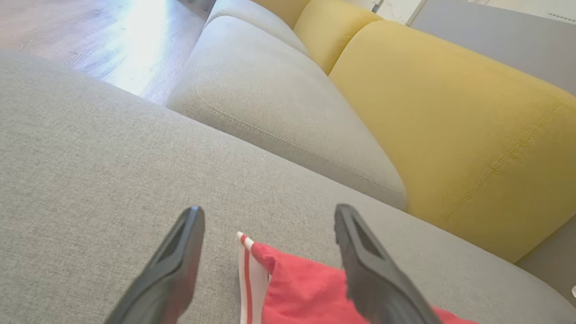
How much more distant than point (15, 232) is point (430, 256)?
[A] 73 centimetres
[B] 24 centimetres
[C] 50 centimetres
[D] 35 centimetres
B
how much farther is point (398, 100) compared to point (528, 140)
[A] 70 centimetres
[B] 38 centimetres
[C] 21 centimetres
B
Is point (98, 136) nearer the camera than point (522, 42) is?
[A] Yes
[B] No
A
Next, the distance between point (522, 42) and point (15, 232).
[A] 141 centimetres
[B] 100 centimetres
A
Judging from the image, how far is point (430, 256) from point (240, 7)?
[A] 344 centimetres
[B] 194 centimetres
B
